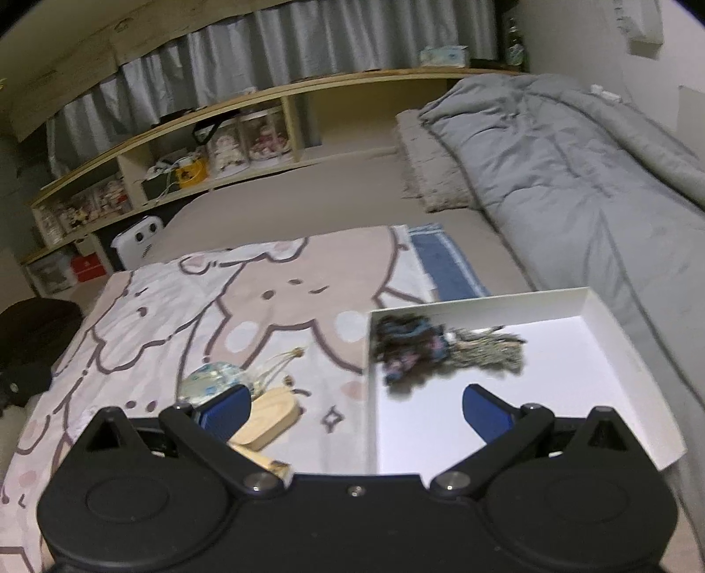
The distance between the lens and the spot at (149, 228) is 1043 millimetres.
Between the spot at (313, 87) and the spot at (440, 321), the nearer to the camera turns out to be the spot at (440, 321).
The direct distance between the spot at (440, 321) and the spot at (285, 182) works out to 787 millimetres.
